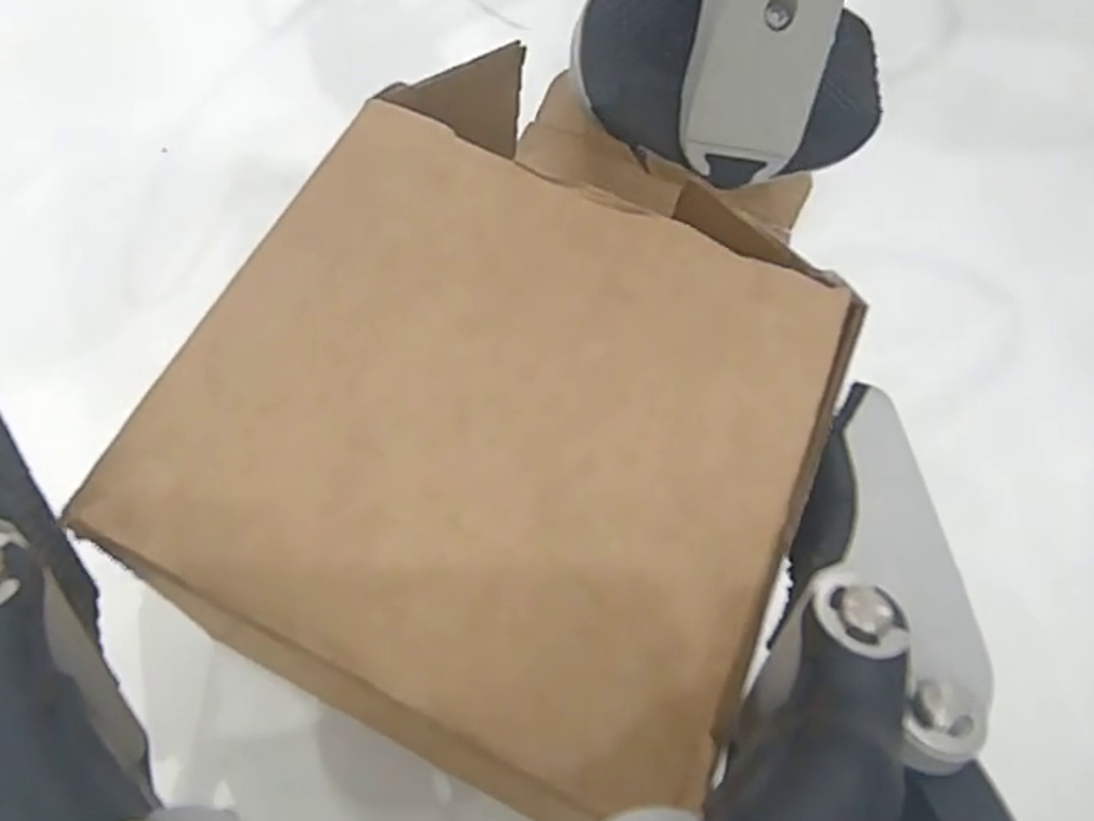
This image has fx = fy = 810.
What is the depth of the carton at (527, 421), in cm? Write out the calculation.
Physical span ≈ 8.3 cm
Opposite edges: (247, 260), (779, 567)
Apparent span = √((779 − 247)² + (567 − 260)²) = 614 px
Distance from the camera = focal length × physical span ÷ apparent span = 810 × 8.3 ÷ 614 = 10.9 cm
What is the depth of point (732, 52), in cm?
13.6
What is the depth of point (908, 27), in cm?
26.4
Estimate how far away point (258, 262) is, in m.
0.12
